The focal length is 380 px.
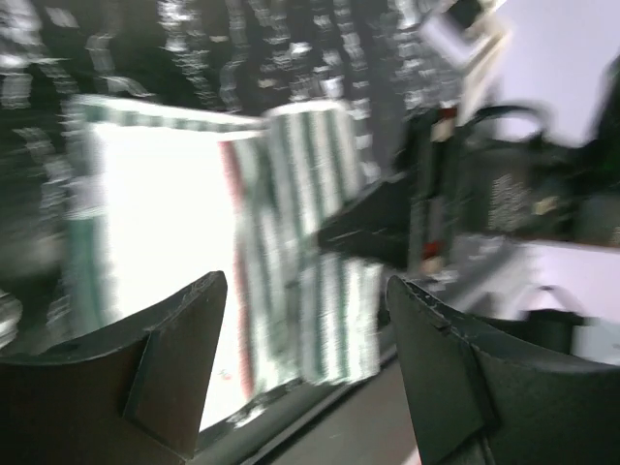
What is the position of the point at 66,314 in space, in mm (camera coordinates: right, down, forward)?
(-138, 44, 210)

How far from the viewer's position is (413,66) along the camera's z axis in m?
0.467

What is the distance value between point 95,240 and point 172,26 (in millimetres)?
155

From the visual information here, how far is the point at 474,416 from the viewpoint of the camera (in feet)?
0.240

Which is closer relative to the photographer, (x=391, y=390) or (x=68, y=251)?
(x=68, y=251)

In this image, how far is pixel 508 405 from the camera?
61mm

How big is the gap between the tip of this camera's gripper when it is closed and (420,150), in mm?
112

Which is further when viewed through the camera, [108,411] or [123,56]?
[123,56]

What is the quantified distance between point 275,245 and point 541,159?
17.9 cm

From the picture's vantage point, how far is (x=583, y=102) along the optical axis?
610mm

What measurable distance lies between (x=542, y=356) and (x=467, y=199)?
15.6 centimetres

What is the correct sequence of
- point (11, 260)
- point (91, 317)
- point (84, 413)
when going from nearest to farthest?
point (84, 413) < point (11, 260) < point (91, 317)

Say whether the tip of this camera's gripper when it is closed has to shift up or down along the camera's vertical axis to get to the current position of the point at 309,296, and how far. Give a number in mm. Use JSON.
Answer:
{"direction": "down", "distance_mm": 25}

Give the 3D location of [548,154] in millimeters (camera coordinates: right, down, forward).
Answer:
(129, -44, 203)

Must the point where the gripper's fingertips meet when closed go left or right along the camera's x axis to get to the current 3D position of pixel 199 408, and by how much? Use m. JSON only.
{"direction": "left", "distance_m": 0.033}

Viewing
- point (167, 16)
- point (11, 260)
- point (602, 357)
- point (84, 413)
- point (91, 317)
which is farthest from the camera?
point (602, 357)

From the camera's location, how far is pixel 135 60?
24.0 centimetres

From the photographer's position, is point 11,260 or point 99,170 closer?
point 11,260

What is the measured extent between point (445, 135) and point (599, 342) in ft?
1.124

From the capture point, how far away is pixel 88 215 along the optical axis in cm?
21.9

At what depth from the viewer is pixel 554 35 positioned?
614 mm

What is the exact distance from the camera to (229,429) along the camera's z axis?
0.279 meters

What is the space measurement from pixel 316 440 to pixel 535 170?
0.925ft

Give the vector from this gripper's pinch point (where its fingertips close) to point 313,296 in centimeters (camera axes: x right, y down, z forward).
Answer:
(0.3, 2.5, 12.6)

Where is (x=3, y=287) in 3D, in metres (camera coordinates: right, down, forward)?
(-0.158, 0.026, 0.192)

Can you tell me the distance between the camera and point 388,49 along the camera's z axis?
43.2 centimetres

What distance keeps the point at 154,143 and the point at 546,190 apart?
23.5cm
